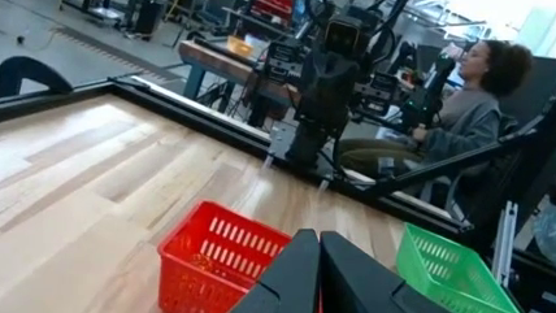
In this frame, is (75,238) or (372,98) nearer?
(75,238)

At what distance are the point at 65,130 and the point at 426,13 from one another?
14.997 ft

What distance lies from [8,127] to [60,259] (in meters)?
0.25

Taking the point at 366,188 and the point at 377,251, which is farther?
the point at 366,188

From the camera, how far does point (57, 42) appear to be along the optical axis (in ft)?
14.07

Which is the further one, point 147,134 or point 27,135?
point 147,134

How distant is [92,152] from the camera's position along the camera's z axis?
1.755 ft

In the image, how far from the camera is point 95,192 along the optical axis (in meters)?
0.45

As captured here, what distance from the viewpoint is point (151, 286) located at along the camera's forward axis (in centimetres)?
35.2

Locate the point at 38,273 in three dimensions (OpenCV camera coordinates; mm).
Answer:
(-182, 89, 316)

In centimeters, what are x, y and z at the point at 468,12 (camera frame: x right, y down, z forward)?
(203.2, -153.4, 451.6)

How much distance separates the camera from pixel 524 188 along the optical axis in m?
0.72

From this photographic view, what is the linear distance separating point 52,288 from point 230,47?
1899mm

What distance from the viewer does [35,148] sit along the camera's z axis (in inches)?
19.25

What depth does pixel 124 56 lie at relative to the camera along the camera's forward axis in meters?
4.59

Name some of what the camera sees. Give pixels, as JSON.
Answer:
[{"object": "person", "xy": [474, 85]}]

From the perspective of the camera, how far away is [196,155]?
0.66 meters

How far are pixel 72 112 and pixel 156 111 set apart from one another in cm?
17.0
